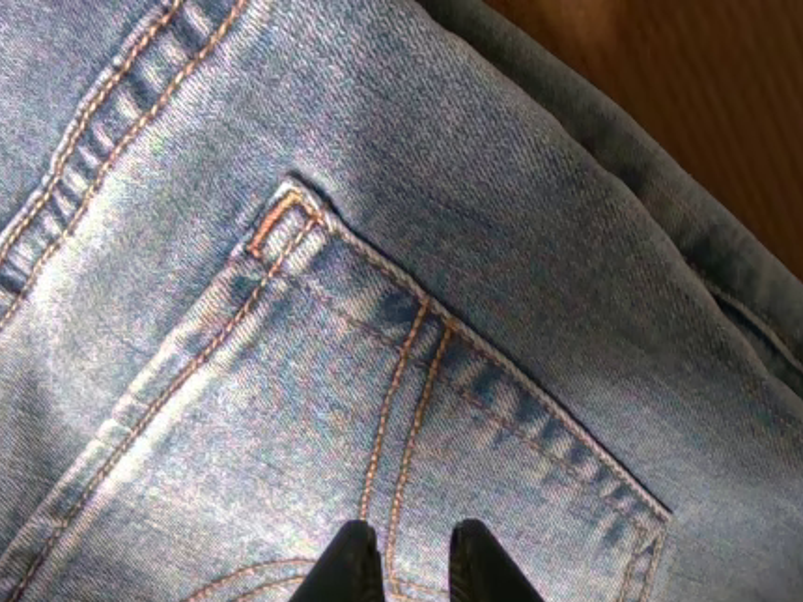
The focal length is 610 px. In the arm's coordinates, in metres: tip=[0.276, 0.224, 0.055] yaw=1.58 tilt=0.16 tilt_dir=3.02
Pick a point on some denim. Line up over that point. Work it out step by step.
Denim: at (275, 273)
Going straight down, the gripper lands at: (408, 462)
Gap right in the picture ~ -0.024 m
Gap up in the picture ~ 0.040 m
Picture right, in the arm's axes = (cos(yaw), sin(yaw)) = (cos(1.58), sin(1.58)) = (-0.009, 1.000)
Picture up, in the arm's axes = (-sin(yaw), cos(yaw)) = (-1.000, -0.009)
Move = gap right * picture right + gap up * picture up = -0.024 * (-0.009, 1.000) + 0.040 * (-1.000, -0.009) = (-0.040, -0.024) m
Target = tip + move = (0.276, 0.224) + (-0.040, -0.024) = (0.236, 0.200) m
Distance to move = sqrt((-0.040)**2 + (-0.024)**2) = 0.047 m
Lined up to begin with (within 0.02 m)? 0.047 >= 0.02, so no
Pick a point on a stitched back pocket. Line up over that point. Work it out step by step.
Stitched back pocket: at (322, 410)
Going straight down, the gripper lands at: (408, 462)
Gap right in the picture ~ -0.017 m
Gap up in the picture ~ 0.012 m
Picture right, in the arm's axes = (cos(yaw), sin(yaw)) = (cos(1.58), sin(1.58)) = (-0.009, 1.000)
Picture up, in the arm's axes = (-sin(yaw), cos(yaw)) = (-1.000, -0.009)
Move = gap right * picture right + gap up * picture up = -0.017 * (-0.009, 1.000) + 0.012 * (-1.000, -0.009) = (-0.012, -0.017) m
Target = tip + move = (0.276, 0.224) + (-0.012, -0.017) = (0.264, 0.207) m
Distance to move = sqrt((-0.012)**2 + (-0.017)**2) = 0.021 m
Lined up to begin with (within 0.02 m)? 0.021 >= 0.02, so no
